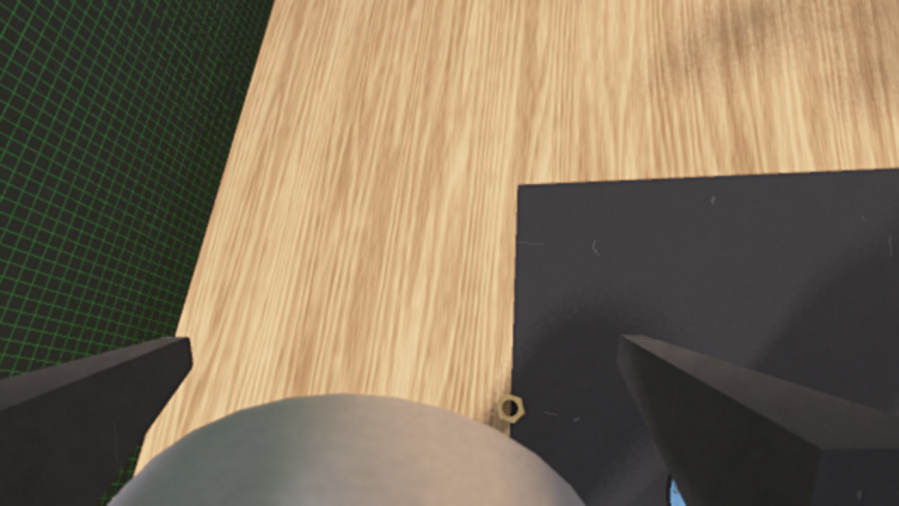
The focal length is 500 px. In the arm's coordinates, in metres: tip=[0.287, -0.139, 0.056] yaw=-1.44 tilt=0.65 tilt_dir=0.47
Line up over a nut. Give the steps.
Nut: pixel (502, 405)
Spot straight below the gripper: (495, 400)
Offset right in the picture ≈ 0.004 m
Offset up in the picture ≈ -0.003 m
Picture right, in the arm's axes = (cos(yaw), sin(yaw)) = (cos(-1.44), sin(-1.44)) = (0.130, -0.991)
Picture up, in the arm's axes = (-sin(yaw), cos(yaw)) = (0.991, 0.130)
Move = offset right * picture right + offset up * picture up = 0.004 * (0.130, -0.991) + (-0.003) * (0.991, 0.130) = (-0.002, -0.004) m
New position = tip + move = (0.287, -0.139) + (-0.002, -0.004) = (0.285, -0.143) m
Length of the move = sqrt((-0.002)^2 + (-0.004)^2) = 0.004 m
Lined up before the move (within 0.02 m)? 0.004 < 0.02, so yes
